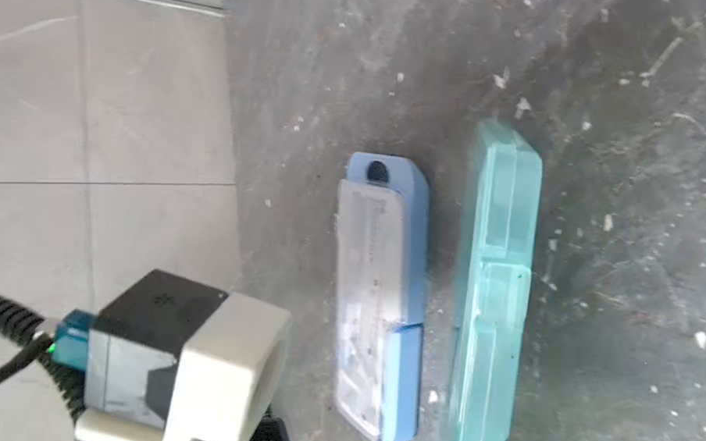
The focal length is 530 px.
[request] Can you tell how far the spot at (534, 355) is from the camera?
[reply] 10.8 in or so.
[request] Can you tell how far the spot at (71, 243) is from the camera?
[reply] 31.8 in or so.
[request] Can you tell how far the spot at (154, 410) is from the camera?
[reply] 6.1 in or so.
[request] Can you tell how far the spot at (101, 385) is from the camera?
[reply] 6.2 in or so.
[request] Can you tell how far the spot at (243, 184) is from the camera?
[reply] 30.6 in or so.
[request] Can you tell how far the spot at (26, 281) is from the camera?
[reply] 30.9 in or so.
